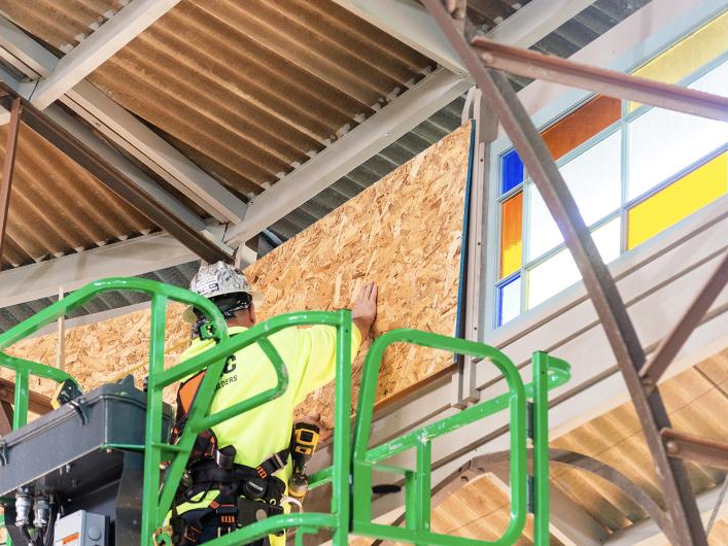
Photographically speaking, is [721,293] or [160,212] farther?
[160,212]

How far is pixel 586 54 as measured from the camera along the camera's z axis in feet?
30.9

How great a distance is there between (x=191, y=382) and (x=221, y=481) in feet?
2.66

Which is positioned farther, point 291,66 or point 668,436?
point 291,66

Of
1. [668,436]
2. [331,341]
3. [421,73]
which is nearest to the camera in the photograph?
[668,436]

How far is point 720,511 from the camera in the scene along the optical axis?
8.46 meters

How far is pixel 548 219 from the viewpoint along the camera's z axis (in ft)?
30.4

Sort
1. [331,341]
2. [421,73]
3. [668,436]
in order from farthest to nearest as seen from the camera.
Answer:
1. [421,73]
2. [331,341]
3. [668,436]

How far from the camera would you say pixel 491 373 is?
9.00 metres

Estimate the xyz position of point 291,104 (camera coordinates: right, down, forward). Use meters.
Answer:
(-0.63, -1.46, 12.29)

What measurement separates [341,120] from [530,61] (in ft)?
17.5

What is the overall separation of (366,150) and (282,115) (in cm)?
86

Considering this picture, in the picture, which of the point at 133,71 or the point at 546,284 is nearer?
the point at 546,284

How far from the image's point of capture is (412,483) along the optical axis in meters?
7.97

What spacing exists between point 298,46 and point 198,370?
4877mm

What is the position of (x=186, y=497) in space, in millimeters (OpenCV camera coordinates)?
(-1005, 1271, 8014)

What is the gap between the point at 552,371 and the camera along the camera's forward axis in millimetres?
7498

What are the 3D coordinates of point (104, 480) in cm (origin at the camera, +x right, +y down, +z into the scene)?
(-140, 112, 762)

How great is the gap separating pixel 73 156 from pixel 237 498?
5372 millimetres

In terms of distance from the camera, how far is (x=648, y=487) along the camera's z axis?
29.0 feet

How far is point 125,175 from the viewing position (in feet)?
42.8

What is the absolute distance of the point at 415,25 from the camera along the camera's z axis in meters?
11.0

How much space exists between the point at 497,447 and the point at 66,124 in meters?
5.91
